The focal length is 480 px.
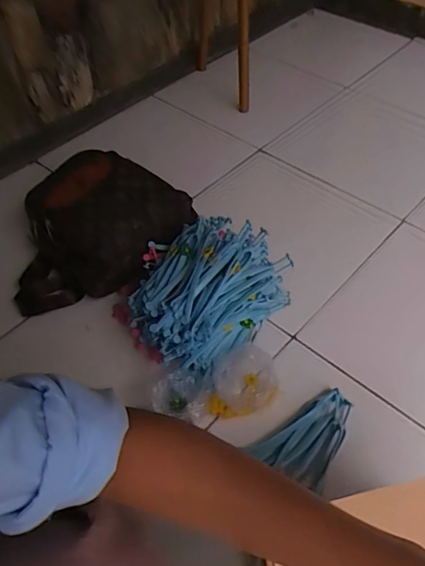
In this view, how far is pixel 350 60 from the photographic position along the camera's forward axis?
53.81 inches

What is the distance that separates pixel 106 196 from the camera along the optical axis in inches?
32.61

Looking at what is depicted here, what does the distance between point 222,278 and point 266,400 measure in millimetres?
196

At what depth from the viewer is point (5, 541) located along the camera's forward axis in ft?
1.041

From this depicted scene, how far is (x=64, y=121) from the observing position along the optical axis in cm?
114.8

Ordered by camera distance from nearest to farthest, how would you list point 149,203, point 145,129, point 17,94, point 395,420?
point 395,420 → point 149,203 → point 17,94 → point 145,129

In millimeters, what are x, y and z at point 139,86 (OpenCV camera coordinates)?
(-179, -484, 1194)

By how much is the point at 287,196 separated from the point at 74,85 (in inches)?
21.94

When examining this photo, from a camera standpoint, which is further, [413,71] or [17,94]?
[413,71]

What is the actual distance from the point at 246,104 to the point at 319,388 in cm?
79.3

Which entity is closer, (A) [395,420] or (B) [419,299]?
(A) [395,420]

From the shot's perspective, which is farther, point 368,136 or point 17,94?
point 368,136

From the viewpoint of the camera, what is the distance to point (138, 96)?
1.217m

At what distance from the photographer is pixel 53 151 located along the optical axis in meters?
1.144

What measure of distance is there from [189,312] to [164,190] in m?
0.256

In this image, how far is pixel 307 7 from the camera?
1.474 metres

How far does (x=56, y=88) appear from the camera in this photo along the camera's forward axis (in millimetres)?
1104

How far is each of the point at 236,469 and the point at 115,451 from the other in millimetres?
71

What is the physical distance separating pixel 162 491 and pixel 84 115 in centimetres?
106.6

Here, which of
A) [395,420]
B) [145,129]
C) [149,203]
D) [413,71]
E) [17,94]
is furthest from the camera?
[413,71]

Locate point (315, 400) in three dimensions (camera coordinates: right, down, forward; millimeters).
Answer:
(162, 185, 753)

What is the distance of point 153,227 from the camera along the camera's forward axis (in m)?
0.830

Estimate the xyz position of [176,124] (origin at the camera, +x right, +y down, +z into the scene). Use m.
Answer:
(-0.089, -0.391, 1.197)
